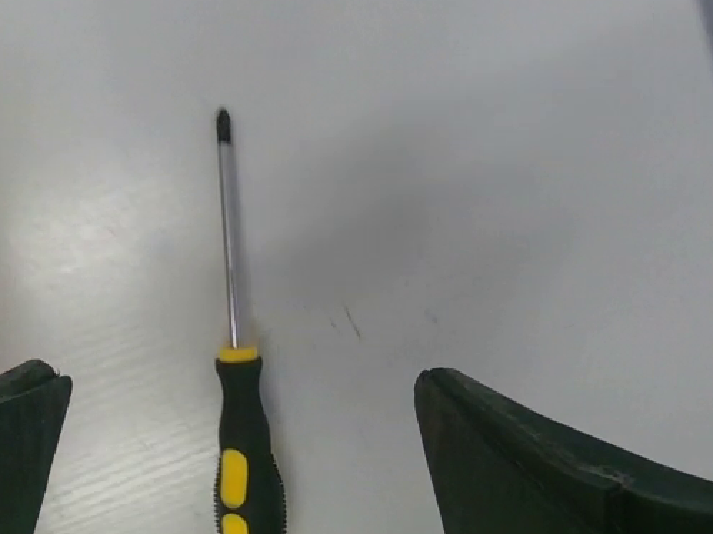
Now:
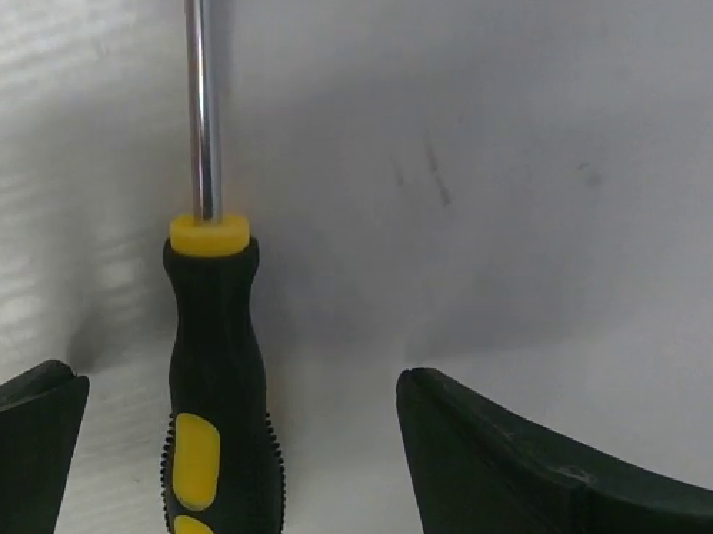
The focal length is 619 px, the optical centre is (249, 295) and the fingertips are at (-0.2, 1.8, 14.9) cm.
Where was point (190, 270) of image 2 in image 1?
[228, 367]
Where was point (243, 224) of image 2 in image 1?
[255, 349]
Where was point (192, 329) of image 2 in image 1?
[229, 401]
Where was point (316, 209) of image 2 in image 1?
[292, 339]
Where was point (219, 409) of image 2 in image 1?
[245, 444]
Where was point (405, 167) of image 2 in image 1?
[334, 316]
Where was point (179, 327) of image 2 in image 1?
[222, 401]
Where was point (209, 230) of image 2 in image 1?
[238, 350]
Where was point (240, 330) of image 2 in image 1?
[255, 400]
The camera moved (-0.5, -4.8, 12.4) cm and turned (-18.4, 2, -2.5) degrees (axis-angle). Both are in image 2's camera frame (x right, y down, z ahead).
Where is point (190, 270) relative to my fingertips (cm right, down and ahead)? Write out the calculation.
Match in image 1: (228, 367)
Lens distortion: small
With the camera's turn undone = (228, 367) rotated by (18.4, -2, 2.5) degrees = (207, 165)
Parallax in y = 165 - 270 = -105 px
Pixels from centre = 165 - 295 = -130 px
Depth = (focal length * move down - pixels from centre * move ahead) / parallax = (619 * (-4.8) - (-130) * 12.4) / (-105) = (-2971.2 - (-1612)) / (-105) = -1359.2 / (-105) = 12.9 cm
Right of the camera = (x - centre x) * depth / focal length = (190 - 249) * 12.9 / 619 = -1.2 cm
Down from the camera = (y - centre y) * depth / focal length = (270 - 295) * 12.9 / 619 = -0.5 cm
From the fingertips = (right, down, depth) - fingertips = (-1.2, -0.5, 12.9) - (-0.2, 1.8, 14.9) = (-1.0, -2.3, -2.0) cm
Between the fingers? no
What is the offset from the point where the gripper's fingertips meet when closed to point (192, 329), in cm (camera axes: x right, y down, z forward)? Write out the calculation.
Match in image 1: (229, 401)
Lens distortion: small
With the camera's turn undone = (229, 401) rotated by (18.4, -2, 2.5) degrees = (207, 199)
Parallax in y = 199 - 329 = -130 px
Pixels from centre = 199 - 295 = -96 px
Depth = (focal length * move down - pixels from centre * move ahead) / parallax = (619 * (-4.8) - (-96) * 12.4) / (-130) = (-2971.2 - (-1190.4)) / (-130) = -1780.8 / (-130) = 13.7 cm
Right of the camera = (x - centre x) * depth / focal length = (192 - 249) * 13.7 / 619 = -1.3 cm
Down from the camera = (y - centre y) * depth / focal length = (329 - 295) * 13.7 / 619 = 0.8 cm
From the fingertips = (right, down, depth) - fingertips = (-1.3, 0.8, 13.7) - (-0.2, 1.8, 14.9) = (-1.1, -1.0, -1.2) cm
Between the fingers? maybe
